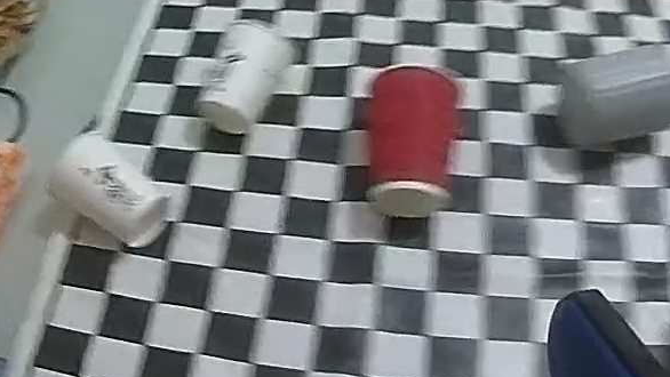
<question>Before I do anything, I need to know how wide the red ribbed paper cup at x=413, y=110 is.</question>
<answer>About 2.8in across.</answer>
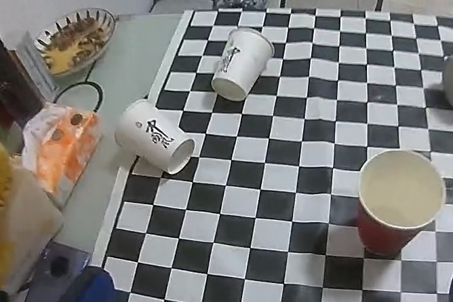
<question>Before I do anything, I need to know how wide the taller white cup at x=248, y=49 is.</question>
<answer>About 2.4in across.</answer>
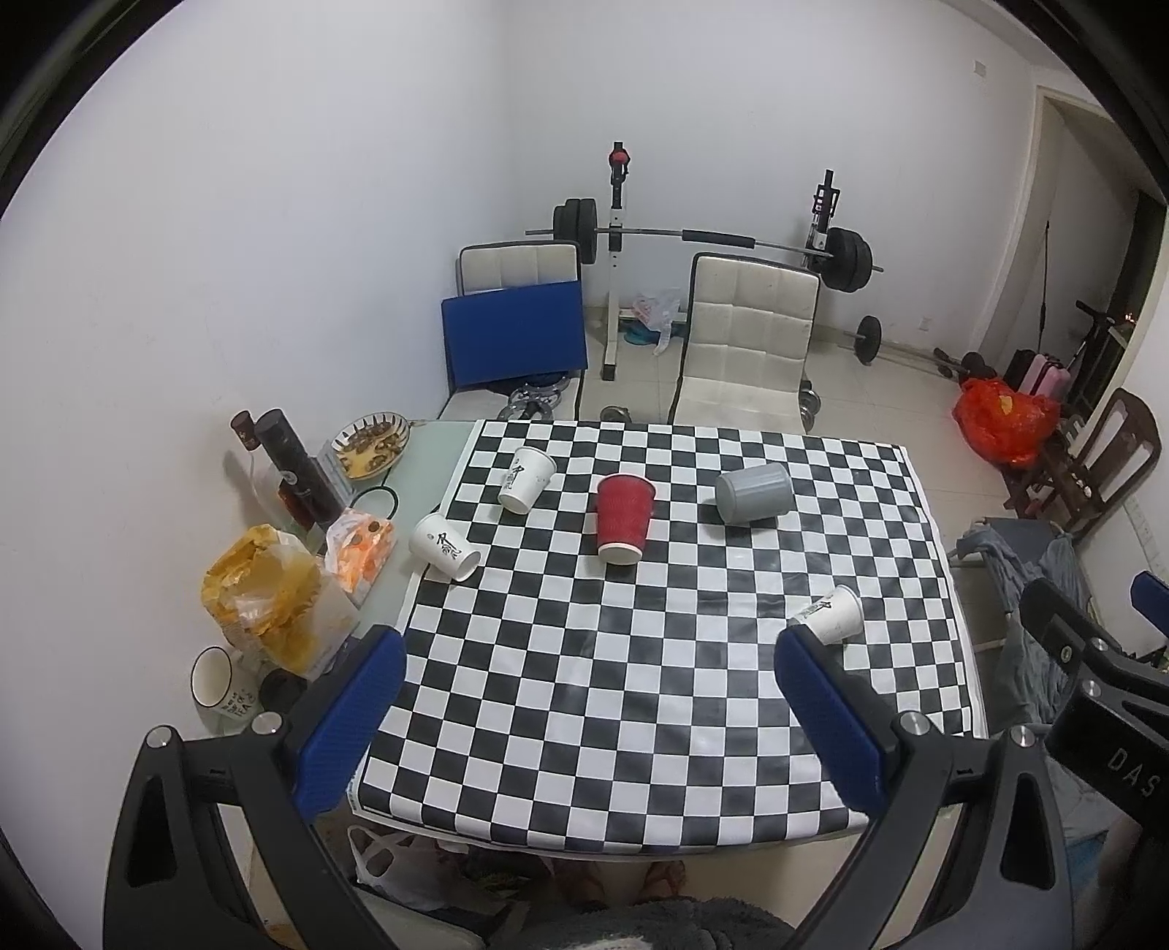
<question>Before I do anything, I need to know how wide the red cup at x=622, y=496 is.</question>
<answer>About 2.9in across.</answer>
